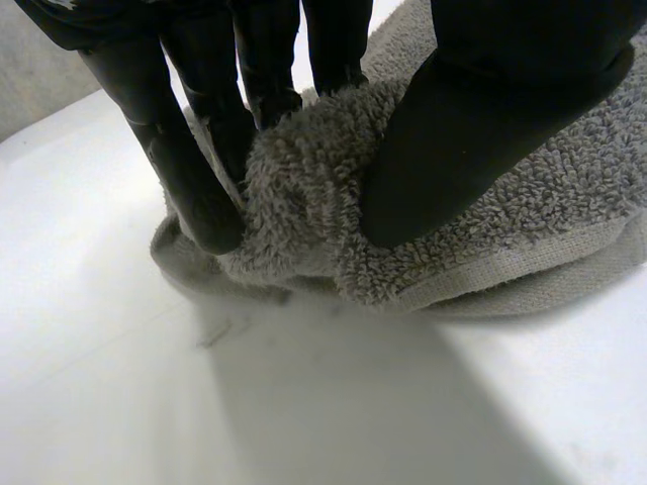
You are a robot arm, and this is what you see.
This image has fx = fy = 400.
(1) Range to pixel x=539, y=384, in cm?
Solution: 11.5 cm
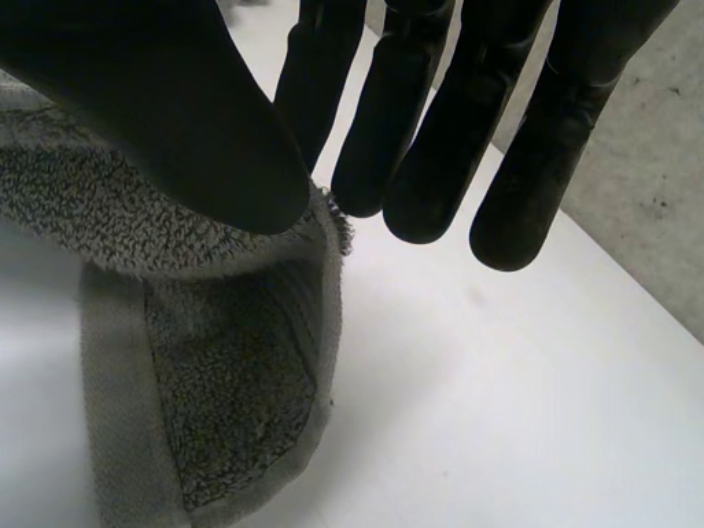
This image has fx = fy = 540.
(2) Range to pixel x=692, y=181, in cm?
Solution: 56.1 cm
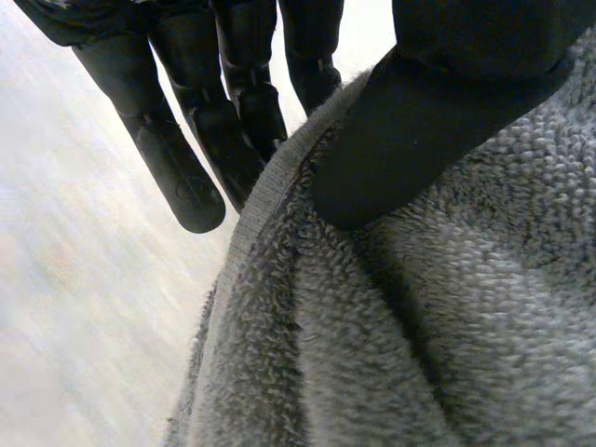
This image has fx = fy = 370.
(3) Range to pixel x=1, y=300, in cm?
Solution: 42.8 cm
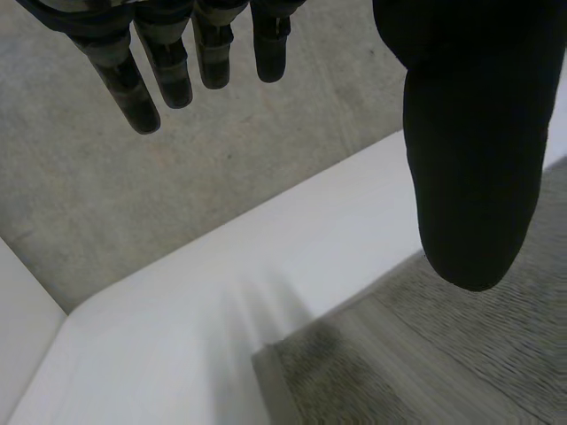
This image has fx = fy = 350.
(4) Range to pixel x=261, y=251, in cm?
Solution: 44.2 cm
